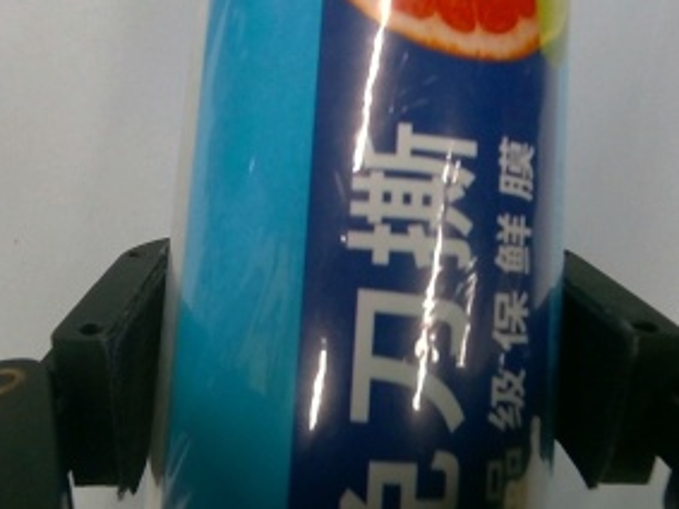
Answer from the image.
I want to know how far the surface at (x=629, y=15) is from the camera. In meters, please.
0.119 meters
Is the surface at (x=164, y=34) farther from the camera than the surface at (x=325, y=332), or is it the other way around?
the surface at (x=164, y=34)
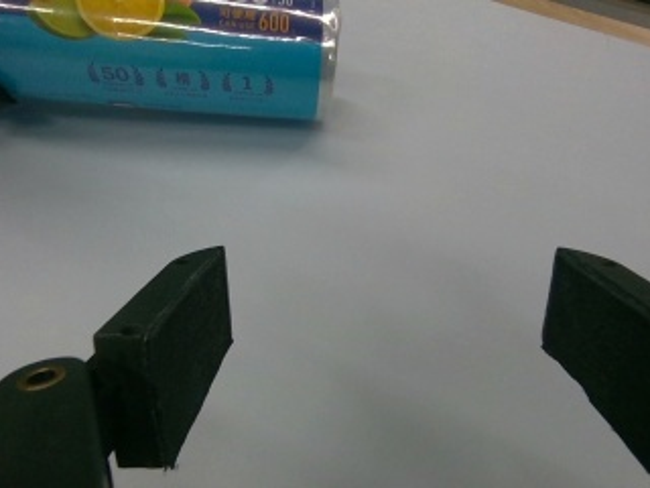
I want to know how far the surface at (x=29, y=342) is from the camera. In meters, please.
0.143 meters
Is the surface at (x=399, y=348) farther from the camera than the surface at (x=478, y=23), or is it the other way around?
the surface at (x=478, y=23)
